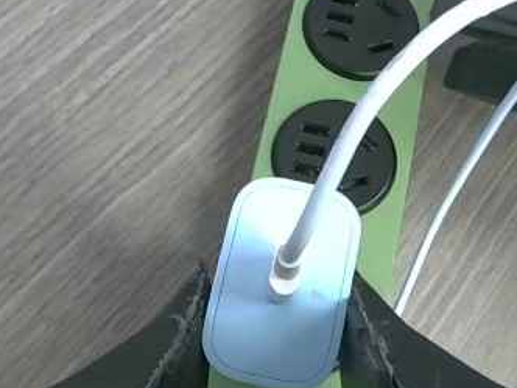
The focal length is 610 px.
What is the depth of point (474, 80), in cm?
21.2
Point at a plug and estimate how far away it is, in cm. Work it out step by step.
Location: (263, 342)
Opposite edges: (216, 271), (348, 297)
Size in the image = √((348 − 216)² + (297 − 271)²) = 135 px
Actual size ≈ 2.7 cm
Distance = focal length × actual size ÷ size in the image = 610 × 2.7 ÷ 135 = 12.2 cm
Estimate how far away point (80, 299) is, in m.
0.178
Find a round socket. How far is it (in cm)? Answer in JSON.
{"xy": [360, 19], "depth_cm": 18.6}
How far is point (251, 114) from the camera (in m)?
0.207
